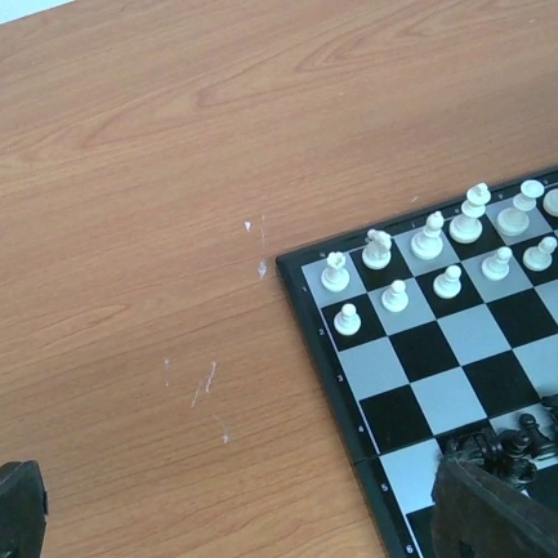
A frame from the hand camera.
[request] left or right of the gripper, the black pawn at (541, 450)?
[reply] right
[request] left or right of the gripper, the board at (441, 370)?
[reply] right
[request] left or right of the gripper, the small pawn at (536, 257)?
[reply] right
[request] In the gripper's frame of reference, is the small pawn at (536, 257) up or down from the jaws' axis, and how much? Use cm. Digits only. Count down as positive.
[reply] 2.6
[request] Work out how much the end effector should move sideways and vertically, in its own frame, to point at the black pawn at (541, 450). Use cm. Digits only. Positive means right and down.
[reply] [15.4, 9.9]
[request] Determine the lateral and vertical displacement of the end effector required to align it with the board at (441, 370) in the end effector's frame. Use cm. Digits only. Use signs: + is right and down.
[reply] [11.7, 8.1]
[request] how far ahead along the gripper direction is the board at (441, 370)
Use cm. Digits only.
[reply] 17.8
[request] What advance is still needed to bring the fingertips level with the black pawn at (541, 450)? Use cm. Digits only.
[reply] 13.0
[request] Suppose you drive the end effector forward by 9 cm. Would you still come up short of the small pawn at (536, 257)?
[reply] yes
